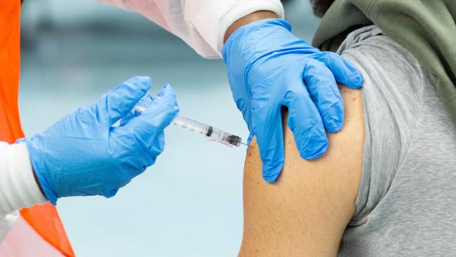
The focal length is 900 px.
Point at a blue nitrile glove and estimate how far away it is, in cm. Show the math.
Pixel: (285, 85)
Edges: (253, 23), (318, 156)
Size in pixels = √((318 - 253)² + (156 - 23)²) = 148 px
Real size ≈ 16.5 cm
Distance from the camera = focal length × real size / size in pixels = 900 × 16.5 / 148 = 100.3 cm
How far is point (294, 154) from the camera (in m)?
0.957
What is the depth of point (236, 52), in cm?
115.2
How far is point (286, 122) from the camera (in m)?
0.989
